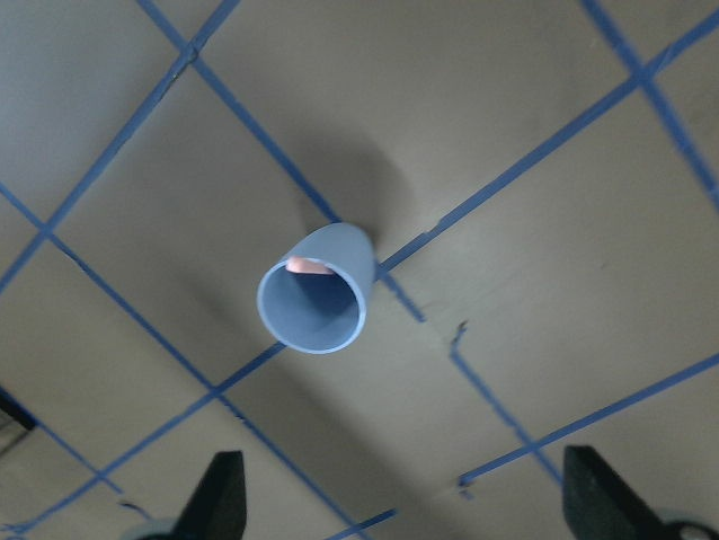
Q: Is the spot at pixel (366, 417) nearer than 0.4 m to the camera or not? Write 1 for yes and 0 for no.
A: 0
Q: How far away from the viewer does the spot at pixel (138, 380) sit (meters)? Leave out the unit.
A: 0.586
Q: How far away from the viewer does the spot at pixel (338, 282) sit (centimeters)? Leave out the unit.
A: 46.5
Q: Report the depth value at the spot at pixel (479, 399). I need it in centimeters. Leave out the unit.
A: 50.8
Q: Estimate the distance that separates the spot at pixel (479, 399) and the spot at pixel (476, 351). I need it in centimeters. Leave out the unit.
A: 5.7
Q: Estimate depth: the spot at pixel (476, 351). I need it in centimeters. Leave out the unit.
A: 48.5
